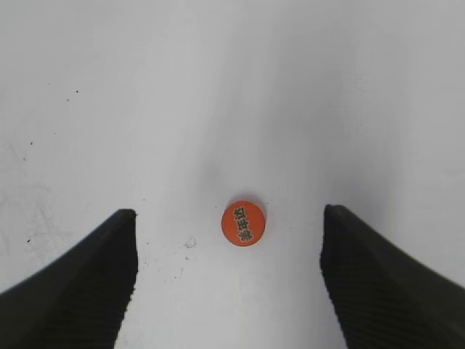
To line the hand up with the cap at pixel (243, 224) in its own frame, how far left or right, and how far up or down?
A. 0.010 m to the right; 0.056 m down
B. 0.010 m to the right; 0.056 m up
A.
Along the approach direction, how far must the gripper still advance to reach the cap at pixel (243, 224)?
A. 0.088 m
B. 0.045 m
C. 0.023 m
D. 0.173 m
A.
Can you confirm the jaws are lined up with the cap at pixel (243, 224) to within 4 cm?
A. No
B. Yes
A.
